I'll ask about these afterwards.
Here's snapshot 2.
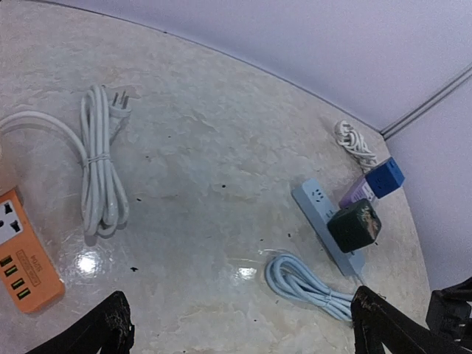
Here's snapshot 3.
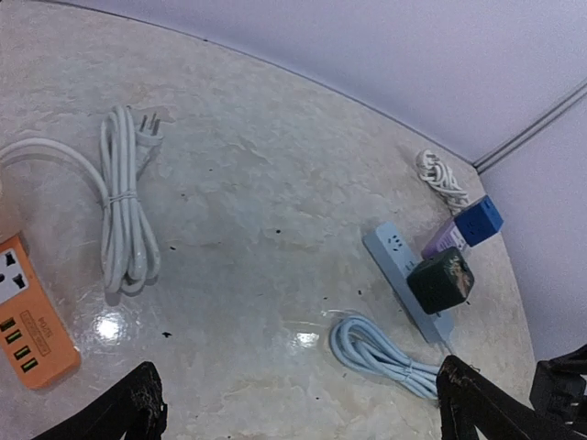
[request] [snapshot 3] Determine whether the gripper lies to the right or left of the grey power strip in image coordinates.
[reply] left
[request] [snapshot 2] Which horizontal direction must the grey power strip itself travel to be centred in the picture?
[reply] left
